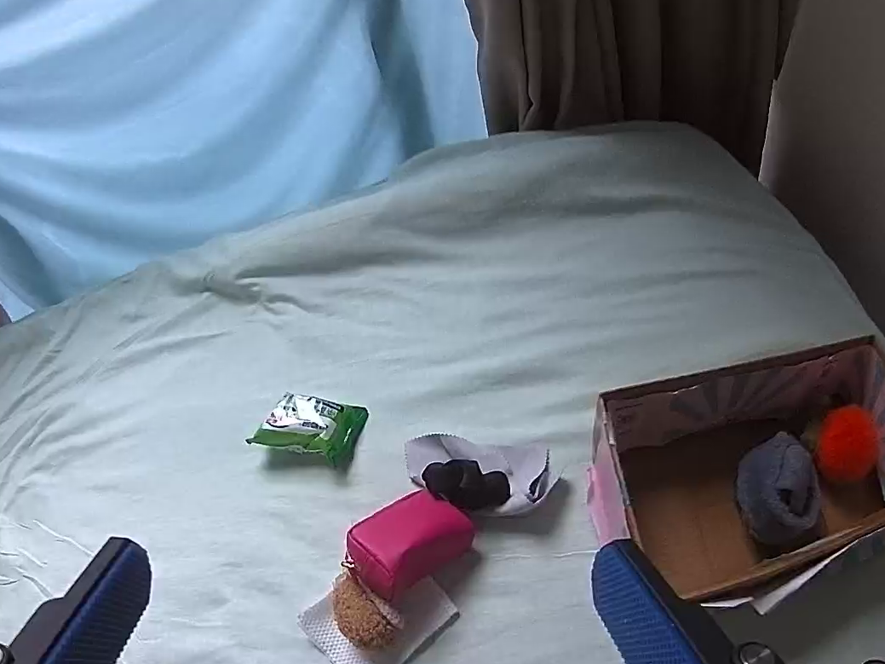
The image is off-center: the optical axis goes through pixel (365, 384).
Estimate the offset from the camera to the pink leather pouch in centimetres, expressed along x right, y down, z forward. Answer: (2.4, 11.7, 39.8)
